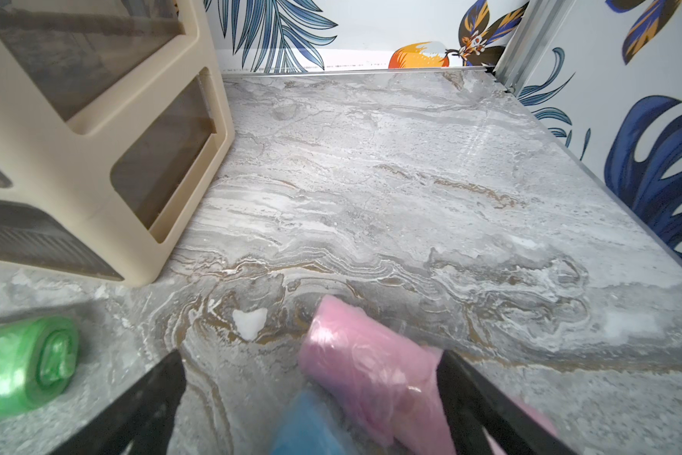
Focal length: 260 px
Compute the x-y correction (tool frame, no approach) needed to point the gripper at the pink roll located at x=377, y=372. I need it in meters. 0.029 meters to the right / 0.024 meters down
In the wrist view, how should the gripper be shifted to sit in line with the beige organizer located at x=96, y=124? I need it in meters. 0.099 meters to the left / 0.072 meters up
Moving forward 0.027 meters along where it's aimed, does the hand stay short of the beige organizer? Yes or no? yes
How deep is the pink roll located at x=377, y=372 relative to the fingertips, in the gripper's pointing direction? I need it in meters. 0.015 meters
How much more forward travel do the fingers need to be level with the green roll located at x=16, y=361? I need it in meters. 0.013 meters
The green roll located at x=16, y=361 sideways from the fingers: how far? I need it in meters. 0.133 meters to the left
